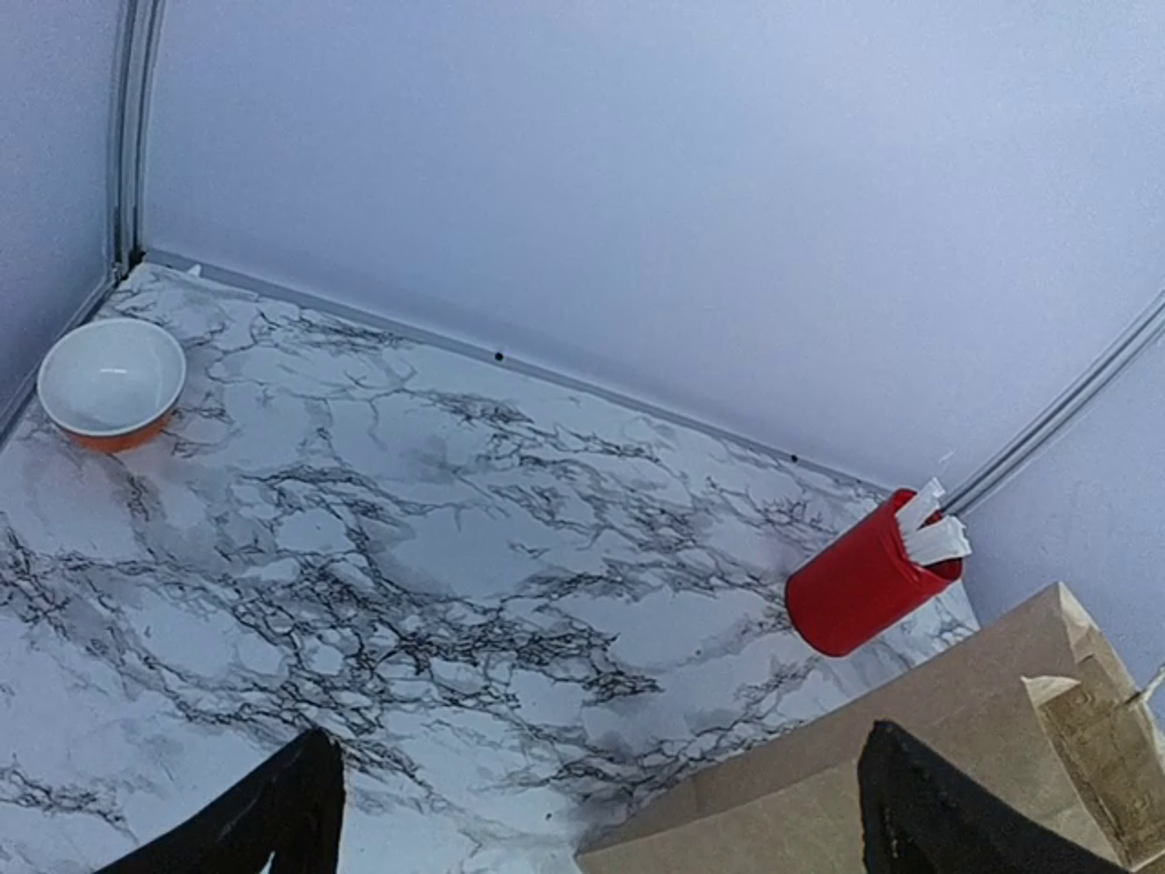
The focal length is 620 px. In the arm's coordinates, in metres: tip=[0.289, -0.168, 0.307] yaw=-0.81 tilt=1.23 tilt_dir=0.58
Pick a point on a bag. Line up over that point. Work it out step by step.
Bag: at (1069, 782)
Spot straight below the gripper: (373, 859)
Offset right in the image ≈ 0.162 m
Offset up in the image ≈ -0.009 m, after correcting for the viewing angle (in raw pixels, the point is above the landing spot)
Image right, in the arm's axes = (cos(yaw), sin(yaw)) = (cos(-0.81), sin(-0.81)) = (0.689, -0.724)
Image up, in the arm's axes = (-sin(yaw), cos(yaw)) = (0.724, 0.689)
Move = offset right · image right + offset up · image up = 0.162 · (0.689, -0.724) + (-0.009) · (0.724, 0.689) = (0.105, -0.123) m
Target = tip + move = (0.289, -0.168) + (0.105, -0.123) = (0.394, -0.291) m
Distance to move = √(0.105² + (-0.123)²) = 0.162 m
Lined up before moving (within 0.02 m)? 0.162 ≥ 0.02, so no
